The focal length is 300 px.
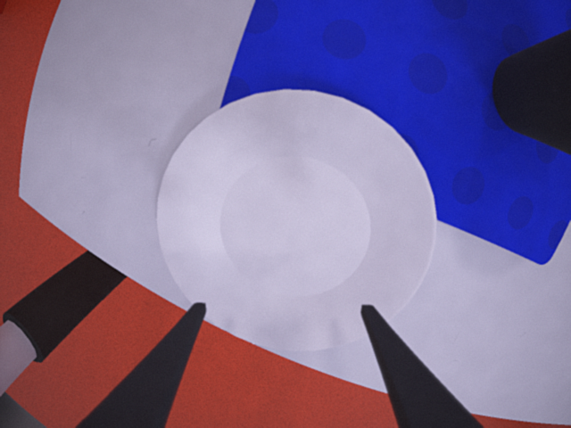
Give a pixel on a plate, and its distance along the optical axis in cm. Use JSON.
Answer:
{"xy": [296, 219], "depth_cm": 18.0}

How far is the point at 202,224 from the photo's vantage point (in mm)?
183

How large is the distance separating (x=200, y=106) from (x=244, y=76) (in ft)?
0.111

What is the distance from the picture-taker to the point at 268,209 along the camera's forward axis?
0.180m

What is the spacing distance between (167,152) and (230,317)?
120mm

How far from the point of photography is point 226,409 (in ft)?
3.983

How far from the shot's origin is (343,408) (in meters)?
1.115

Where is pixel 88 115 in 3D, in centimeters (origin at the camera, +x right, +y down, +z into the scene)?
(-14.6, -7.3, 17.8)

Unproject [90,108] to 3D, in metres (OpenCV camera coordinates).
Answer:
(-0.144, -0.078, 0.176)

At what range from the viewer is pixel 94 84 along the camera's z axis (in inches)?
6.67

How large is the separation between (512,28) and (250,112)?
0.588 feet

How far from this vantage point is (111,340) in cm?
115.4

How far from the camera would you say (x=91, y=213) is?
0.205 m

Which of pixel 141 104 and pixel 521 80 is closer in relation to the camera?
pixel 521 80

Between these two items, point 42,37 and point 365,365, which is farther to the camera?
point 42,37

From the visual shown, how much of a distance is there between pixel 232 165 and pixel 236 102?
3.9cm

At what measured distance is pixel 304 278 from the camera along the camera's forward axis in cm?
19.3

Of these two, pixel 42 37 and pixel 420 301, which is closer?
pixel 420 301
